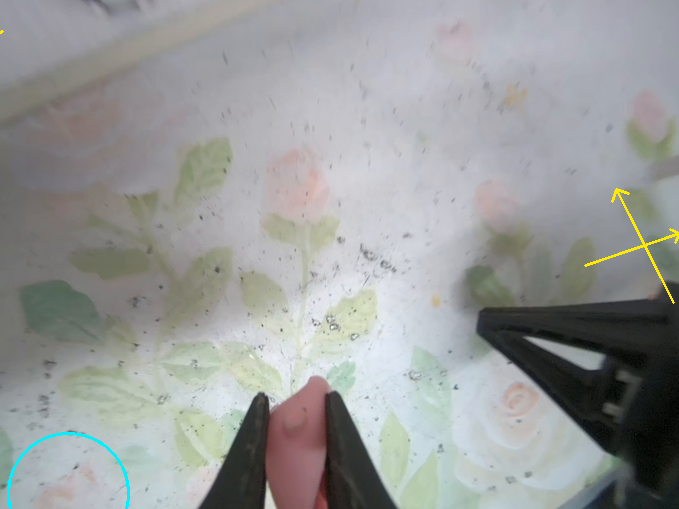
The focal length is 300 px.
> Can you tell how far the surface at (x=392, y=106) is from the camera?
23 cm
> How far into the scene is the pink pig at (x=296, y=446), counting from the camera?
8 cm
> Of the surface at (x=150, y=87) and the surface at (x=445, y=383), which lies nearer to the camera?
The surface at (x=150, y=87)
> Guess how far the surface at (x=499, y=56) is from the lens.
26 cm
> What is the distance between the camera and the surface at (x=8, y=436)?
14 cm
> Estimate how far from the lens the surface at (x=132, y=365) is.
17 cm
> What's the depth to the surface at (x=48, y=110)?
16 cm
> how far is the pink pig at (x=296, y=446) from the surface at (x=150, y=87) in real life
21 cm
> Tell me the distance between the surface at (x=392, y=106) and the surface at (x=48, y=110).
23 cm
